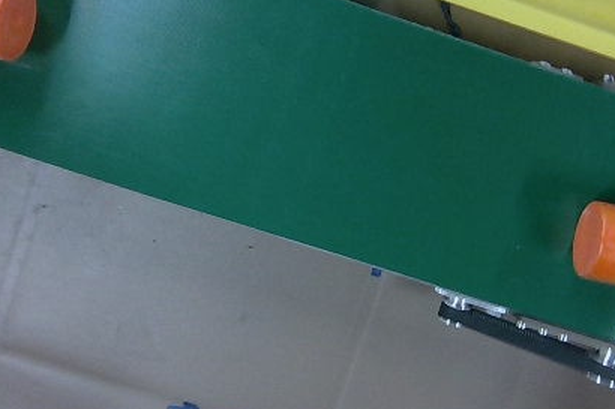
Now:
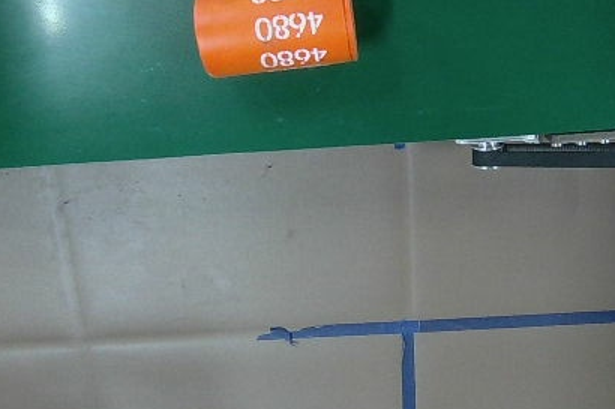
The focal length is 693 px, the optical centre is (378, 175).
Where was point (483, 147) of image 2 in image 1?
[453, 303]
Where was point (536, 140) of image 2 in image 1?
[504, 314]
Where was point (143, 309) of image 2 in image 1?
[68, 337]
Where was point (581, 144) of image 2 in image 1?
[541, 333]
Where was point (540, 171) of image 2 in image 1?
[496, 344]
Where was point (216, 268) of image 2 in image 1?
[158, 324]
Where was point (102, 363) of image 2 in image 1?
[2, 376]
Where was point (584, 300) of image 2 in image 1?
out of view
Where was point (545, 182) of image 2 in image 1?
[492, 355]
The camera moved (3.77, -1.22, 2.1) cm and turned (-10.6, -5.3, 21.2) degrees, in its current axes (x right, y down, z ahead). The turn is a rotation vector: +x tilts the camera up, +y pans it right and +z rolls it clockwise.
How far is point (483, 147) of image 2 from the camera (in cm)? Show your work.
Match in image 1: (453, 303)
Lens distortion: small
Without the rotation = (453, 303) rotated by (10.6, 5.3, -21.2) degrees = (534, 130)
Disparity in x = 534 - 483 = 51 px
Pixels from centre = 534 - 378 = 156 px
Depth = (focal length · move right - pixels from centre · move ahead) / disparity = (693 · 3.77 - 156 · 2.1) / 51 = (2612.61 - 327.6) / 51 = 2285.01 / 51 = 44.8 cm
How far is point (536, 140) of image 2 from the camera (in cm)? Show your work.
Match in image 1: (504, 314)
Lens distortion: small
Without the rotation = (504, 314) rotated by (10.6, 5.3, -21.2) degrees = (587, 121)
Disparity in x = 587 - 536 = 51 px
Pixels from centre = 587 - 378 = 209 px
Depth = (focal length · move right - pixels from centre · move ahead) / disparity = (693 · 3.77 - 209 · 2.1) / 51 = (2612.61 - 438.9) / 51 = 2173.71 / 51 = 42.6 cm
